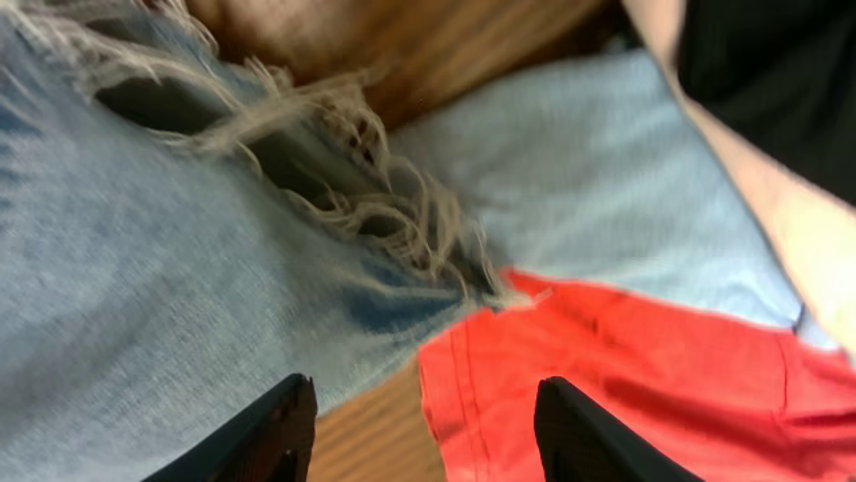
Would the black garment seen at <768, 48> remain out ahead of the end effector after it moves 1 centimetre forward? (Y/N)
Y.
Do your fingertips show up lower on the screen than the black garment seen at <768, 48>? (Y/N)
Y.
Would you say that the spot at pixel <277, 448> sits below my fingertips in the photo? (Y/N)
Y.
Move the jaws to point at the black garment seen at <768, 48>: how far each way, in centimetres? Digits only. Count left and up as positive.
[-6.8, +7.0]
